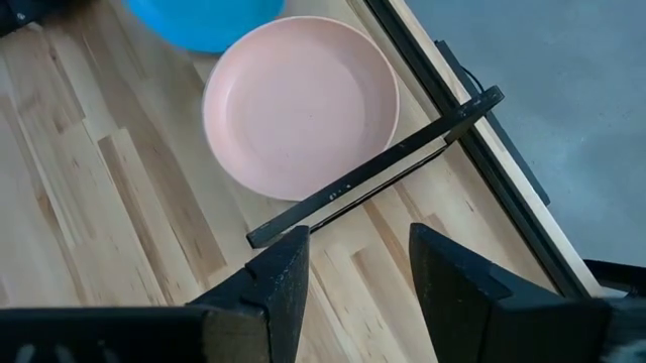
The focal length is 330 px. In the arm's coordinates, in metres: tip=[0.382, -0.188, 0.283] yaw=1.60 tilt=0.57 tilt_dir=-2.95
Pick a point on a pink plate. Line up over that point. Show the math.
Pink plate: pixel (301, 105)
Spot straight below the gripper: (361, 246)
Gap right in the image ≈ -0.061 m
Gap up in the image ≈ 0.146 m
Image right, in the arm's axes = (cos(yaw), sin(yaw)) = (cos(1.60), sin(1.60)) = (-0.029, 1.000)
Image up, in the arm's axes = (-sin(yaw), cos(yaw)) = (-1.000, -0.029)
Move = gap right · image right + gap up · image up = -0.061 · (-0.029, 1.000) + 0.146 · (-1.000, -0.029) = (-0.144, -0.065) m
Goal = tip + move = (0.382, -0.188) + (-0.144, -0.065) = (0.238, -0.253) m
Length of the move = √((-0.144)² + (-0.065)²) = 0.158 m
Lined up before moving (within 0.02 m)? 0.158 ≥ 0.02, so no
